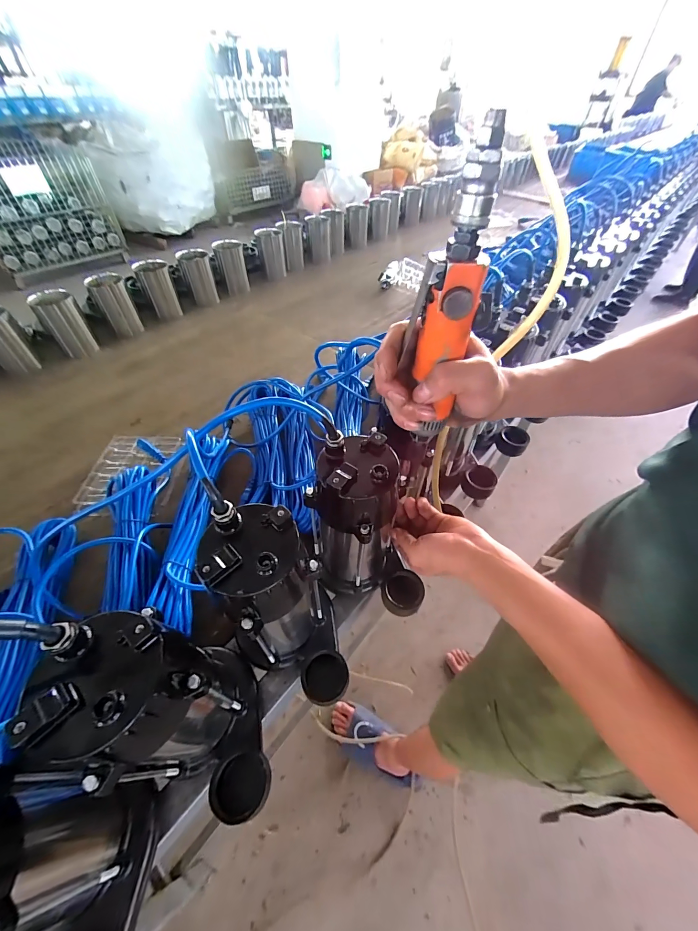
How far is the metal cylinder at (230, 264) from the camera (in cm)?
111.0
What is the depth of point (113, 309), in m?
0.884
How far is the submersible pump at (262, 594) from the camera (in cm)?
34.5
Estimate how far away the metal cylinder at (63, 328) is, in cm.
85.3
